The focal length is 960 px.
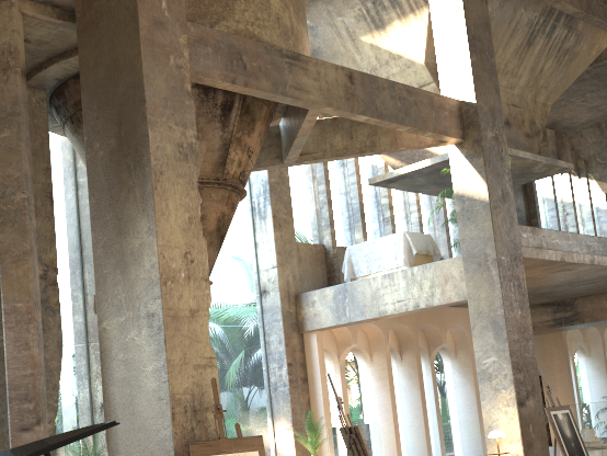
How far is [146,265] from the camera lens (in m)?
9.21

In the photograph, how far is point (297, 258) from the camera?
18162mm

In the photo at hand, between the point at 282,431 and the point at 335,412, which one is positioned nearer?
the point at 282,431

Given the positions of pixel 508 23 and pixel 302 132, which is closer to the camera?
pixel 302 132

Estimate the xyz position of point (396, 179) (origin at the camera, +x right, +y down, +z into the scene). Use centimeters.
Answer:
(178, -93, 1888)

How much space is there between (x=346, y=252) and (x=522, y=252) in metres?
3.82

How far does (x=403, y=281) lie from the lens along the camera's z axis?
637 inches

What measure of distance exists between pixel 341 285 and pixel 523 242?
330cm

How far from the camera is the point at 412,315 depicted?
19810 millimetres

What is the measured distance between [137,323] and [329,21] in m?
10.4

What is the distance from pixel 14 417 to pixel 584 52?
15.3 metres

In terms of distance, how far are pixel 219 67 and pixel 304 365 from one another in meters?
7.64

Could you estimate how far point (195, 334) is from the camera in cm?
920

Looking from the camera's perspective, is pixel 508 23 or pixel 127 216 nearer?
pixel 127 216

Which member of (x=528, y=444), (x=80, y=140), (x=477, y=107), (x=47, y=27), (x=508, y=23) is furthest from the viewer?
(x=508, y=23)

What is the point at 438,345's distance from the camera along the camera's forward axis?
20431 millimetres

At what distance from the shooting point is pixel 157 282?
907 centimetres

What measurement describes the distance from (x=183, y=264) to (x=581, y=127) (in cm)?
1944

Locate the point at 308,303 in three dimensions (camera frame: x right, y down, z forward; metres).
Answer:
(0.09, 1.38, 17.63)

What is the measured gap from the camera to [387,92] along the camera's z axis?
546 inches

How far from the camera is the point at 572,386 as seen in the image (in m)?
23.8

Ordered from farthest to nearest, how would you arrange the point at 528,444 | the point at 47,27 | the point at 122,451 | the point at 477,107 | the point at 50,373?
the point at 477,107 > the point at 528,444 > the point at 50,373 > the point at 47,27 > the point at 122,451

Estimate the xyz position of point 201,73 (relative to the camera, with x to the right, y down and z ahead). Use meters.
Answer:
(-1.19, -1.78, 11.28)
